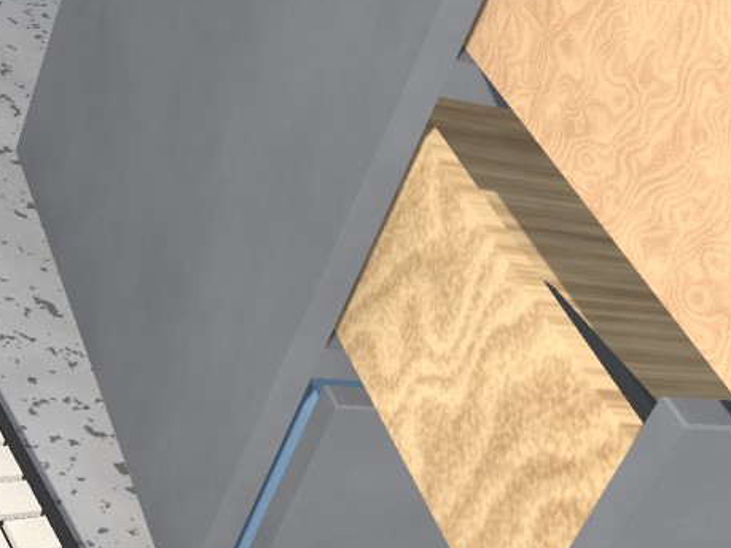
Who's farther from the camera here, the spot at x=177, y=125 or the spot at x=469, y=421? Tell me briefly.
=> It's the spot at x=177, y=125.
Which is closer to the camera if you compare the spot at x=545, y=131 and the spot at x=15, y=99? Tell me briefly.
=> That's the spot at x=545, y=131.
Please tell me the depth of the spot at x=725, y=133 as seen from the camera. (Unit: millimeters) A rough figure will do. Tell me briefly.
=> Looks like 384 millimeters.
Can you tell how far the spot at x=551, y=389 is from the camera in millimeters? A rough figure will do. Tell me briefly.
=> About 435 millimeters.
